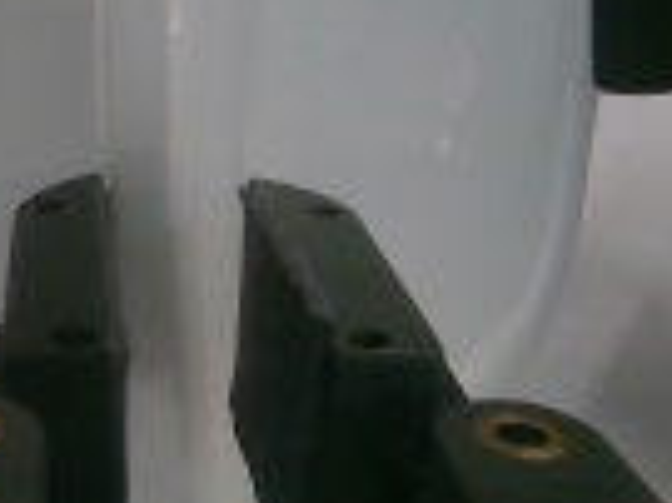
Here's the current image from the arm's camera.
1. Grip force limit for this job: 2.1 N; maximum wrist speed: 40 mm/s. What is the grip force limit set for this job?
2.1 N
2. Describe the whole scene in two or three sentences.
Two dark gripper fingers with round holes in their tops reach up from the bottom of a blurry close-up. Behind and between them is a smooth, glossy, pale surface with a raised vertical band and a curved edge on the right. A dark object pokes in at the top right corner, and the background beyond the curved edge is pale grey.
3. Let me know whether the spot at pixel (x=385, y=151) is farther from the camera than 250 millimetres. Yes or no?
No.
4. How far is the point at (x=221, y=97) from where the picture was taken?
Its depth is about 113 millimetres.
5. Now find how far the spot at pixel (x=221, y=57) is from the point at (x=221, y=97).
approx 4 millimetres
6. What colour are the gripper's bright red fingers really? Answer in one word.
Black
